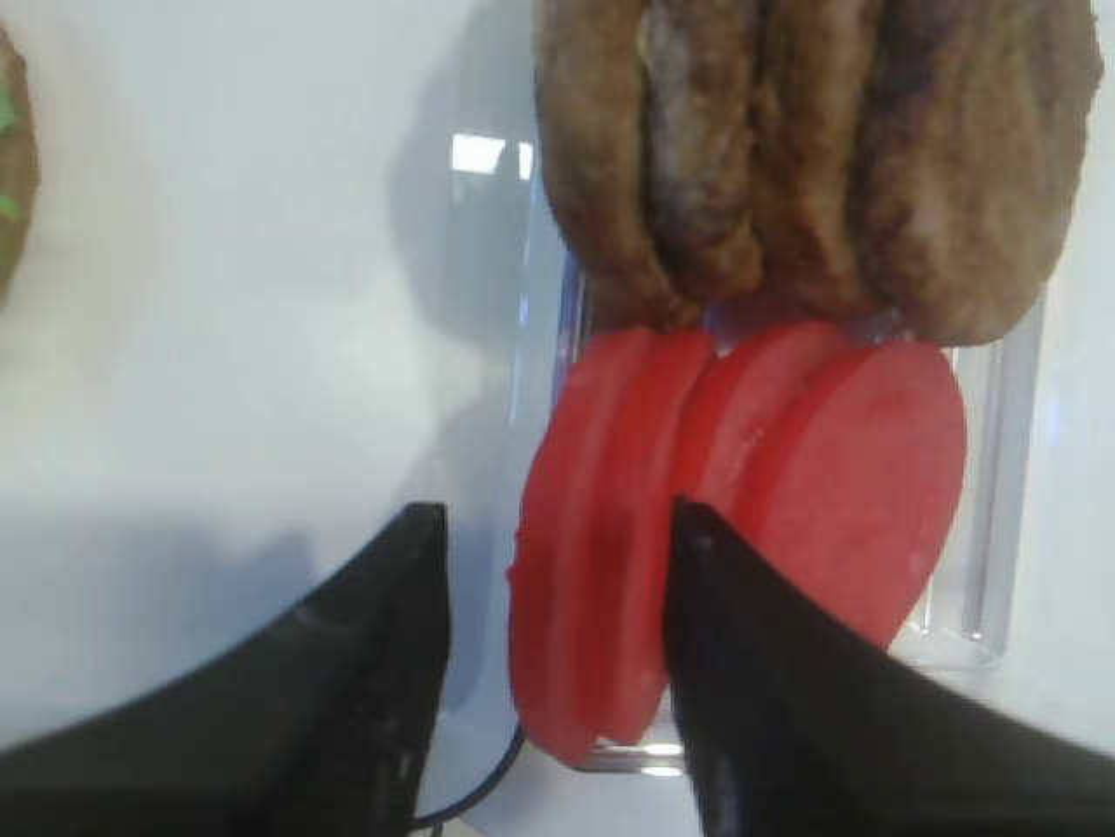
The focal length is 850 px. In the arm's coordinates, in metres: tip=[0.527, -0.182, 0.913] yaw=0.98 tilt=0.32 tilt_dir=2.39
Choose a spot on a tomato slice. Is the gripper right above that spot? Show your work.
Tomato slice: pixel (593, 543)
Going straight down, the gripper lands at: (556, 552)
Gap right in the image ≈ 0.006 m
Gap up in the image ≈ 0.000 m
Image right, in the arm's axes = (cos(yaw), sin(yaw)) = (cos(0.98), sin(0.98)) = (0.557, 0.830)
Image up, in the arm's axes = (-sin(yaw), cos(yaw)) = (-0.830, 0.557)
Move = gap right × image right + gap up × image up = 0.006 × (0.557, 0.830) + 0.000 × (-0.830, 0.557) = (0.003, 0.005) m
Target = tip + move = (0.527, -0.182) + (0.003, 0.005) = (0.530, -0.177) m
Length of the move = √(0.003² + 0.005²) = 0.006 m
Lined up (within 0.02 m)? 0.006 < 0.02, so yes
